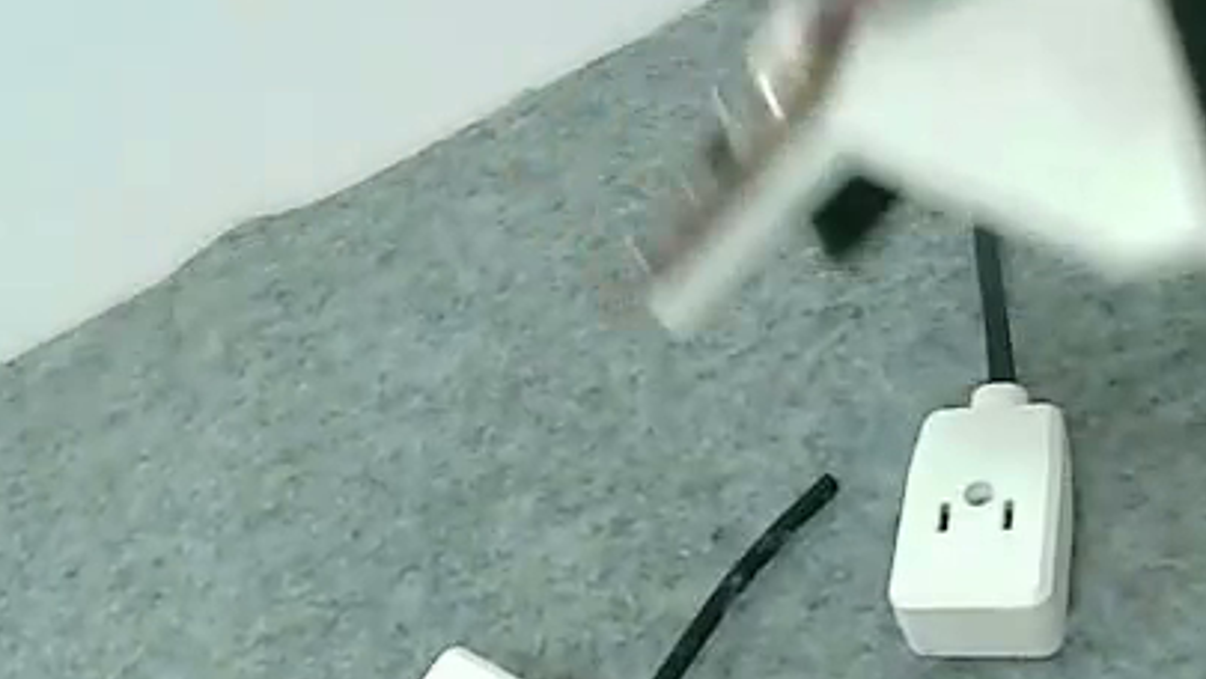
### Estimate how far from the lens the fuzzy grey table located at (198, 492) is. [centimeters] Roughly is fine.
37

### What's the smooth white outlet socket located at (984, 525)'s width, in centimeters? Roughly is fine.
3

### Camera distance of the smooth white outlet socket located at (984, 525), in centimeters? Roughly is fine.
25

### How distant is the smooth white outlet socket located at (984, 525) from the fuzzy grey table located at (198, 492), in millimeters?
236

